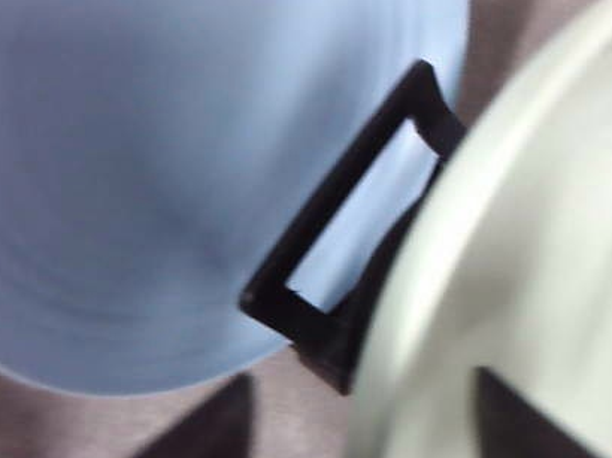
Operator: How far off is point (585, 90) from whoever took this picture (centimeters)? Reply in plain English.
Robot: Around 13.0 centimetres.
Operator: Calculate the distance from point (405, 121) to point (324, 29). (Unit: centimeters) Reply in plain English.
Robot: That's roughly 4.2 centimetres.
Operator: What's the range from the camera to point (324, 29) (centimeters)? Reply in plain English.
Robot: Roughly 23.4 centimetres from the viewpoint.
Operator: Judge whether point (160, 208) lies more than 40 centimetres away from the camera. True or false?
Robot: False
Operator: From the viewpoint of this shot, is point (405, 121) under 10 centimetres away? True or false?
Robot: False
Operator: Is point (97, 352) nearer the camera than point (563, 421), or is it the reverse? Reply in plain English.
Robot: Point (563, 421) is nearer the lens.
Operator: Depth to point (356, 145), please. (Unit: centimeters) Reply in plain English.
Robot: About 22.4 centimetres from the camera.
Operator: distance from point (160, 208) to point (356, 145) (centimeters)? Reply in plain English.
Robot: roughly 6.8 centimetres
